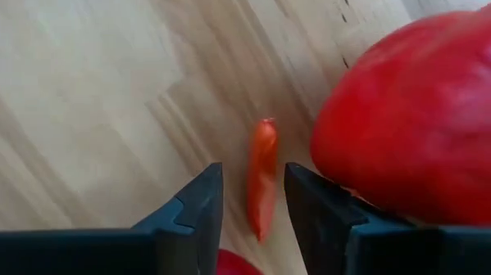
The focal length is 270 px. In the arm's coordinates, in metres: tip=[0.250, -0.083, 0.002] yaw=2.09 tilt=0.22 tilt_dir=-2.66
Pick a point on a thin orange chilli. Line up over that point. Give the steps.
Thin orange chilli: pixel (260, 177)
Where the gripper would land: (258, 171)
Gap right in the image ≈ 0.001 m
Gap up in the image ≈ -0.003 m
Image right, in the arm's axes = (cos(yaw), sin(yaw)) = (cos(2.09), sin(2.09)) = (-0.496, 0.868)
Image up, in the arm's axes = (-sin(yaw), cos(yaw)) = (-0.868, -0.496)
Move = gap right × image right + gap up × image up = 0.001 × (-0.496, 0.868) + (-0.003) × (-0.868, -0.496) = (0.002, 0.002) m
Goal = tip + move = (0.250, -0.083) + (0.002, 0.002) = (0.252, -0.081) m
Distance to move = √(0.002² + 0.002²) = 0.003 m
Lined up to begin with (within 0.02 m)? 0.003 < 0.02, so yes
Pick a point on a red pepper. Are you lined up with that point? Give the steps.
Red pepper: pixel (409, 127)
Where the gripper would land: (258, 171)
Gap right in the image ≈ 0.031 m
Gap up in the image ≈ 0.025 m
Image right, in the arm's axes = (cos(yaw), sin(yaw)) = (cos(2.09), sin(2.09)) = (-0.496, 0.868)
Image up, in the arm's axes = (-sin(yaw), cos(yaw)) = (-0.868, -0.496)
Move = gap right × image right + gap up × image up = 0.031 × (-0.496, 0.868) + 0.025 × (-0.868, -0.496) = (-0.037, 0.015) m
Goal = tip + move = (0.250, -0.083) + (-0.037, 0.015) = (0.213, -0.068) m
Distance to move = √((-0.037)² + 0.015²) = 0.040 m
Lined up (within 0.02 m)? 0.040 ≥ 0.02, so no
